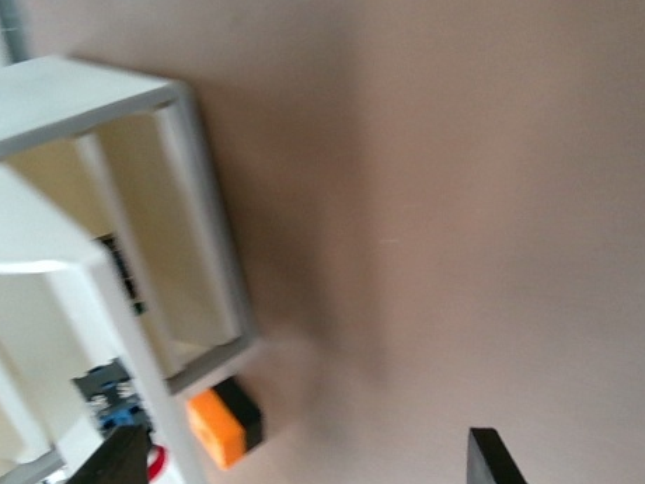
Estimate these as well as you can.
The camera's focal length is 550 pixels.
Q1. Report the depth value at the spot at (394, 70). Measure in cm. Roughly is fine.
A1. Roughly 27 centimetres.

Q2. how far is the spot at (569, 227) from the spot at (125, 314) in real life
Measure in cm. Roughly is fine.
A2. Roughly 22 centimetres.

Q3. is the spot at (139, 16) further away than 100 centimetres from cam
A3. No.

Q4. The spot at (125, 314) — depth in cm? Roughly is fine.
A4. Roughly 29 centimetres.

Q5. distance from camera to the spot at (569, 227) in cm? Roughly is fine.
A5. Roughly 23 centimetres.

